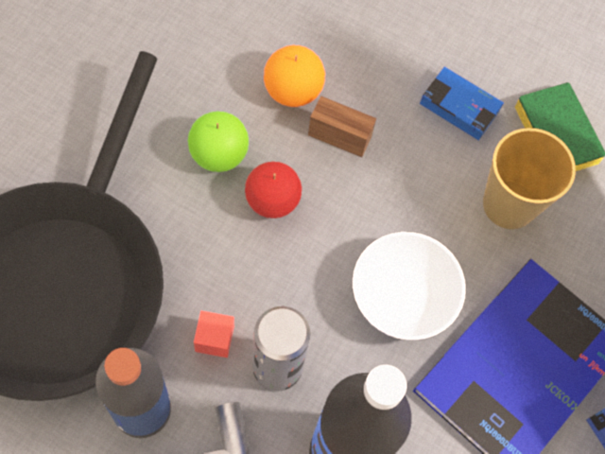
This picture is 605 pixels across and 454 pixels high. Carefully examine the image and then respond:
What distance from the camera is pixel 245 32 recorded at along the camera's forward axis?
1.184m

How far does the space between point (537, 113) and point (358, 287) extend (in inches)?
12.16

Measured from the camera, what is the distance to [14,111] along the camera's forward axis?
1.123 metres

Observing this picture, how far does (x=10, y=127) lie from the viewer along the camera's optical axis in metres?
1.115

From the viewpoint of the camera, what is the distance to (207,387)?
39.81 inches

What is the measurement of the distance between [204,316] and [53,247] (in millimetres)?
193

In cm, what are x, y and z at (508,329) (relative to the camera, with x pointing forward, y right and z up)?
(103.8, 22.2, -11.1)

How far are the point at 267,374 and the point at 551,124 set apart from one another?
457mm

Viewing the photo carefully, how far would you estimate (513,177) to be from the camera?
3.651 feet

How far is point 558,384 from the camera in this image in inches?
40.07

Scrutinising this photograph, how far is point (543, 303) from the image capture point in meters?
1.052

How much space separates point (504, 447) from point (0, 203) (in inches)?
23.29

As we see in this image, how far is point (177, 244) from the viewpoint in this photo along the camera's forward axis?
1.071 meters

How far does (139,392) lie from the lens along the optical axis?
2.813ft

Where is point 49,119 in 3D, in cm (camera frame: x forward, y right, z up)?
(112.2, -29.5, 12.5)

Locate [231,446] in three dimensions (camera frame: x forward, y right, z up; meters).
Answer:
(0.964, -0.072, -0.220)

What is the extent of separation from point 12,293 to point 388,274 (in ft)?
1.344

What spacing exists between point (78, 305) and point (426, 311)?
377 millimetres
